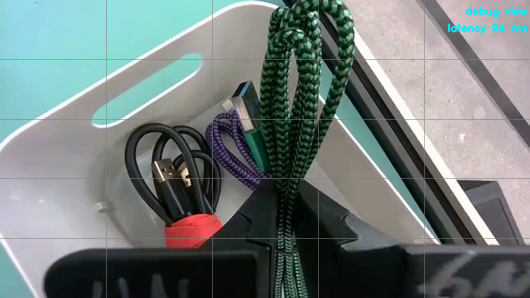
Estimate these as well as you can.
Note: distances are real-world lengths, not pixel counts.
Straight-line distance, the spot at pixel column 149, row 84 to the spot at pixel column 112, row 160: 6.3 centimetres.
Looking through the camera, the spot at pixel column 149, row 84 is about 19.4 centimetres away.
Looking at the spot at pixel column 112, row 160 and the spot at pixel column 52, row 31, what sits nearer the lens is the spot at pixel column 112, row 160.
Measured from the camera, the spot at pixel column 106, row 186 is 17.0 centimetres away.
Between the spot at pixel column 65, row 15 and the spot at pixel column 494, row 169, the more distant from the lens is the spot at pixel column 494, row 169.
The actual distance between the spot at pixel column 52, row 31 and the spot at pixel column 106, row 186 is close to 12.4 centimetres.
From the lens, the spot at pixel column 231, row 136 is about 18.0 centimetres away.
